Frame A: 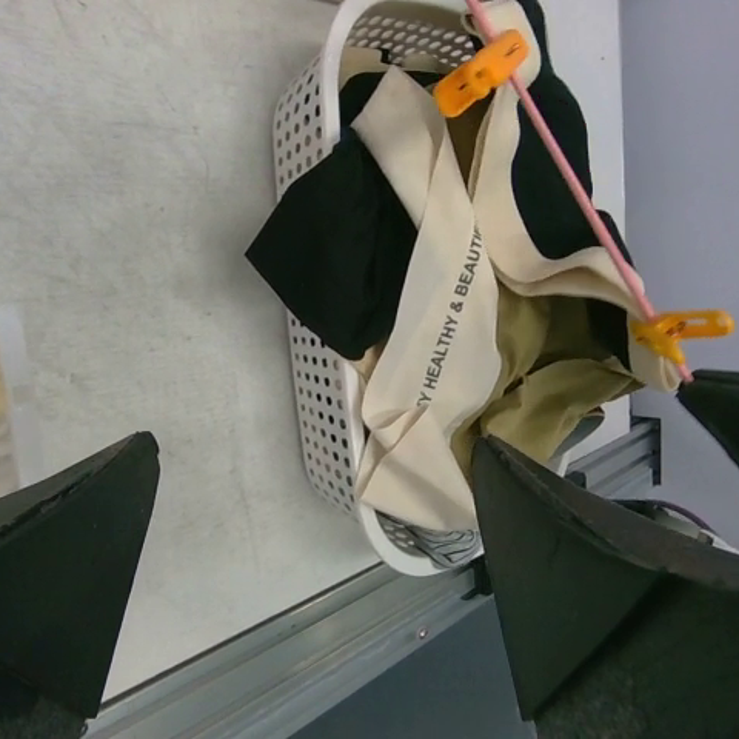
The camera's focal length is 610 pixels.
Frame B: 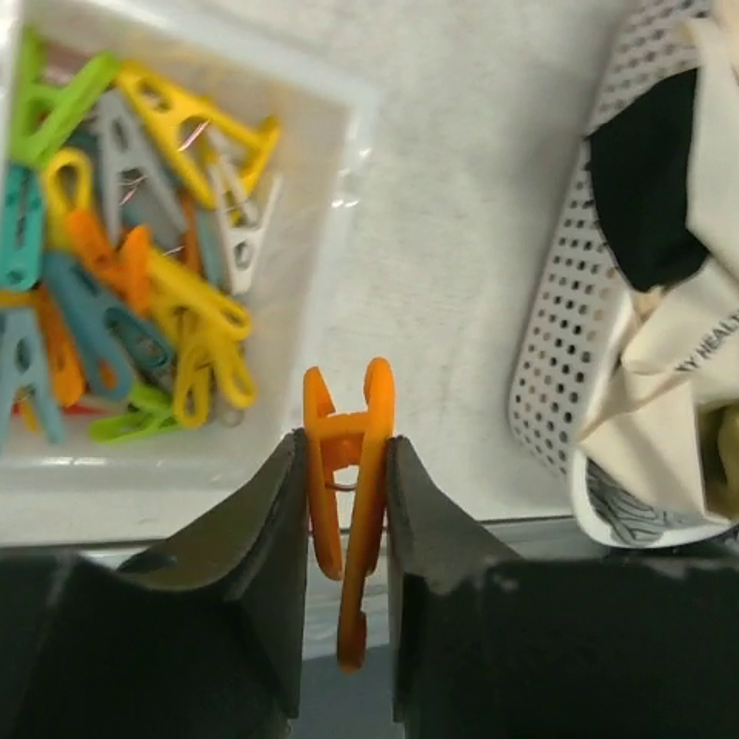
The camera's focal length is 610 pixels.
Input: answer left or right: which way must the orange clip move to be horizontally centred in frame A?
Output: left
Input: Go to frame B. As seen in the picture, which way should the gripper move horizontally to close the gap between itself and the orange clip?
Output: left
